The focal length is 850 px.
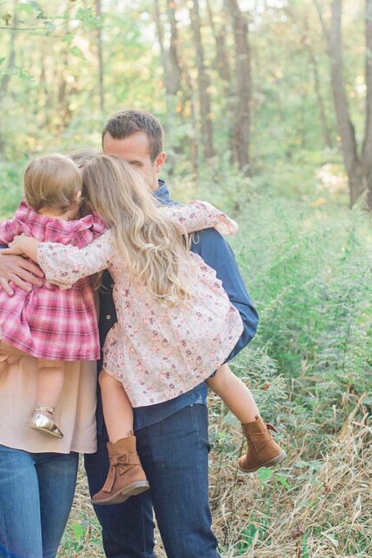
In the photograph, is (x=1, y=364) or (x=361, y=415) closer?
(x=1, y=364)

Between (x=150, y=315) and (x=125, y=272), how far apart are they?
0.56 ft

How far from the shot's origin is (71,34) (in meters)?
5.13

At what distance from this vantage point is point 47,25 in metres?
4.98

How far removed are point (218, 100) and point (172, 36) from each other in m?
7.02

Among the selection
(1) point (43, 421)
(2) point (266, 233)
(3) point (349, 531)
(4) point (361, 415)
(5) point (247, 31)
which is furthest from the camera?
(5) point (247, 31)

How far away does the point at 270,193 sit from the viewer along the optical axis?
41.7ft

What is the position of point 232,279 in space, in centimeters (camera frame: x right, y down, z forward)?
(17, 0, 311)

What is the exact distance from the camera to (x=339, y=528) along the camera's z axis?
13.4 ft

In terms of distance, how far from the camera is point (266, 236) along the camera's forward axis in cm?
613

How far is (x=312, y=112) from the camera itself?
89.9 ft

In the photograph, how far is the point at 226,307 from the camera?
3.03 meters

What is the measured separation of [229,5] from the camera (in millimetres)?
16870

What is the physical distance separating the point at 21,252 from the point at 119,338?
0.46m

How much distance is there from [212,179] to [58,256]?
444 inches

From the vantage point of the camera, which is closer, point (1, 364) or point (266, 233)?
point (1, 364)

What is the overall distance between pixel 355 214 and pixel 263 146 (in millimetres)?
18037

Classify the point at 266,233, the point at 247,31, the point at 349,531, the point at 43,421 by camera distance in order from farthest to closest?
1. the point at 247,31
2. the point at 266,233
3. the point at 349,531
4. the point at 43,421

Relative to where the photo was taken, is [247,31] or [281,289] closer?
[281,289]

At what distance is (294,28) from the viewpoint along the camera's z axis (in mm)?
25389

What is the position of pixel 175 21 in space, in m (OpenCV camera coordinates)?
(-0.23, -5.60, 18.34)

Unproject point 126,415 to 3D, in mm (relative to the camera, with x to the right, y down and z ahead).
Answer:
(-203, 467, 2927)

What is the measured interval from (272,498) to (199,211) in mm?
2060
